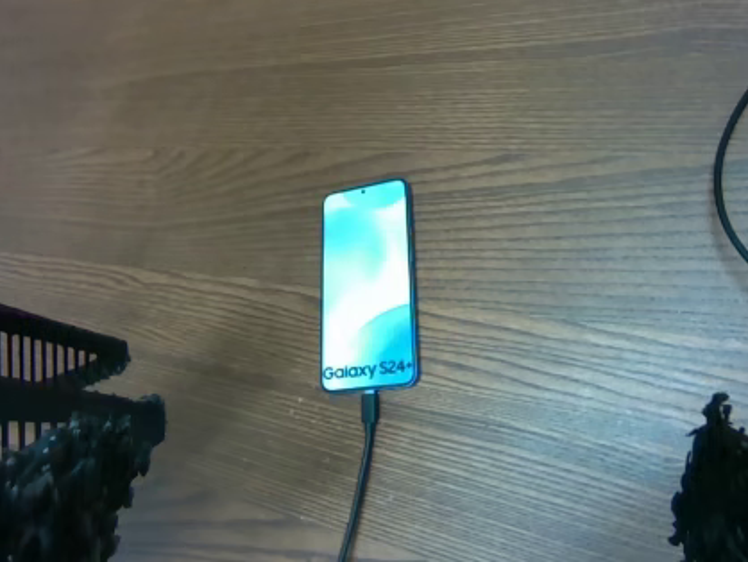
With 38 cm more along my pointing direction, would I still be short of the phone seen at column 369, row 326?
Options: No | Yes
No
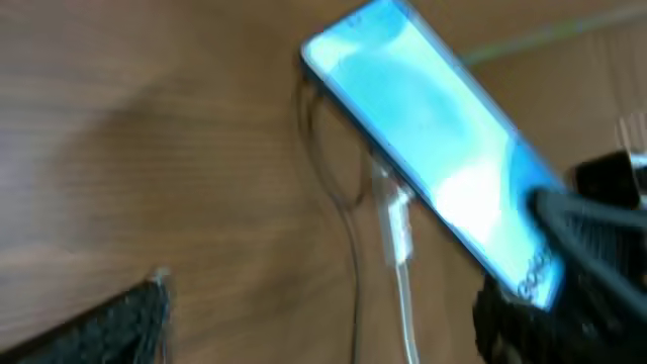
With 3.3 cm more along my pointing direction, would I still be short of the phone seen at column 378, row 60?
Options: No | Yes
Yes
